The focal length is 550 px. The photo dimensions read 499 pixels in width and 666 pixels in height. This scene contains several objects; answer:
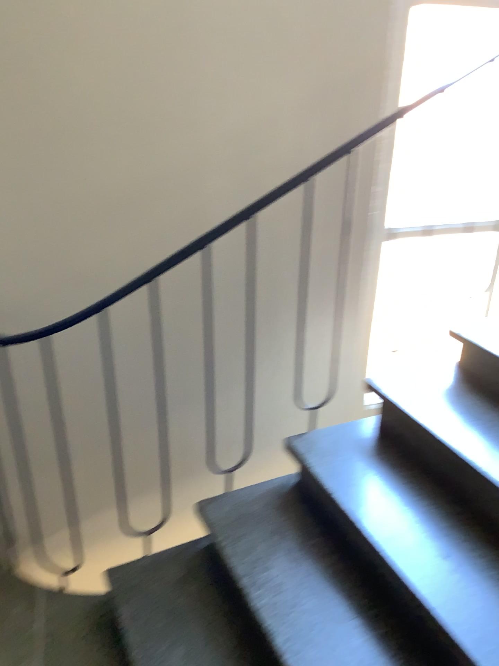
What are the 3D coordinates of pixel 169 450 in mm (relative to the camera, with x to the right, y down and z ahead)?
(-312, 487, 2164)

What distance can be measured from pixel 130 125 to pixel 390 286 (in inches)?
40.7

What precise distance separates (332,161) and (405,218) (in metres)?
0.80

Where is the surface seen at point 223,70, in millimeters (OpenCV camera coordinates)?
(-76, -780, 1687)

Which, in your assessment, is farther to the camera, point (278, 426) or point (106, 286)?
point (278, 426)

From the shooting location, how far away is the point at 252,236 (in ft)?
5.50

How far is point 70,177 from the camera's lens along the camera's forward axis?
166cm

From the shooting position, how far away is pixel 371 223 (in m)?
2.29

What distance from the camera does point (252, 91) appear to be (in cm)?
174

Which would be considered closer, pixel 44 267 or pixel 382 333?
pixel 44 267

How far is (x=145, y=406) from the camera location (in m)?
2.04

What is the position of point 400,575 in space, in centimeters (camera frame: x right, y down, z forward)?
(37, 61, 136)

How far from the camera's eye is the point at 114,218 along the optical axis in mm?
1755

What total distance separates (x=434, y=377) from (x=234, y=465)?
0.89 m

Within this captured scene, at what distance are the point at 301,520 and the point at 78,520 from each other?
94 cm

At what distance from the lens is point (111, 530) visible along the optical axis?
7.28 feet

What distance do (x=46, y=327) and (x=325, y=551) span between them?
1.02 m

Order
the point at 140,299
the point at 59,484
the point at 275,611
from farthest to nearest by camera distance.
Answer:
the point at 59,484 > the point at 140,299 > the point at 275,611

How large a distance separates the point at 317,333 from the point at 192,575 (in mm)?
985

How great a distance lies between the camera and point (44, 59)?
152cm

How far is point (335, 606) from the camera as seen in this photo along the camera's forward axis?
1.45 metres

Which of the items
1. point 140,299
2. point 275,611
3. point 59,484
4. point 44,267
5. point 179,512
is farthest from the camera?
point 179,512
